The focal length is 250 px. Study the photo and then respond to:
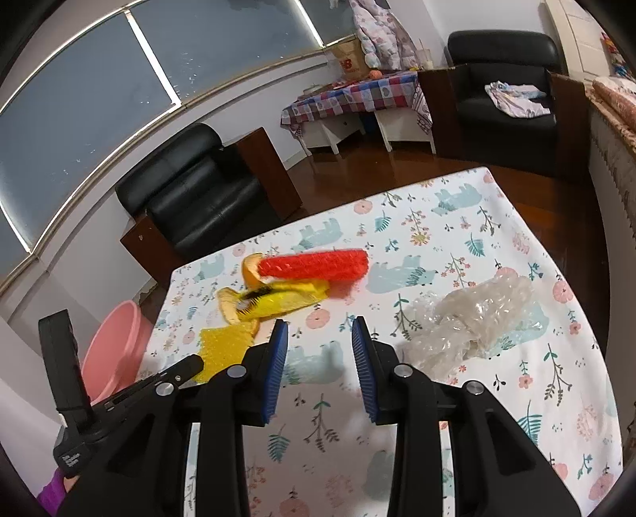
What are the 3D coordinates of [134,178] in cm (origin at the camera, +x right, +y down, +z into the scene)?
(-118.3, -54.2, 117.9)

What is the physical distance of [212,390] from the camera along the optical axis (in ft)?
0.216

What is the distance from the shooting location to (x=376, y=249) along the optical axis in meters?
0.244

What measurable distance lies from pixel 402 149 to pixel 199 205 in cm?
135.4

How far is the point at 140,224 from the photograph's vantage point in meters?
0.854

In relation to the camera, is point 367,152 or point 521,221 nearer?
point 521,221

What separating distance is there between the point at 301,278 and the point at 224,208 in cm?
103.9

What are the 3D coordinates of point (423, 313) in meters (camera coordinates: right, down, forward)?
(0.082, 0.039, 0.176)

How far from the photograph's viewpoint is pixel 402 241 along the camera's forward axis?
23.7cm

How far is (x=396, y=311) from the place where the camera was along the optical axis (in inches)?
7.40

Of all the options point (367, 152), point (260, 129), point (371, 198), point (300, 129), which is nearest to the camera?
point (371, 198)

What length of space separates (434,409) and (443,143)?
1.458m

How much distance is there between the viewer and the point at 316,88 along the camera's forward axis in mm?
1780

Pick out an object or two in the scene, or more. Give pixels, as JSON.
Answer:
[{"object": "red net", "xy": [314, 263]}]

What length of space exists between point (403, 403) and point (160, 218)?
5.107ft

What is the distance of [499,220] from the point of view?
0.194 metres

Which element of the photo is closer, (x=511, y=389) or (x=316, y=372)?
(x=511, y=389)

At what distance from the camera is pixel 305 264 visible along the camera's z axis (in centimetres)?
20.1
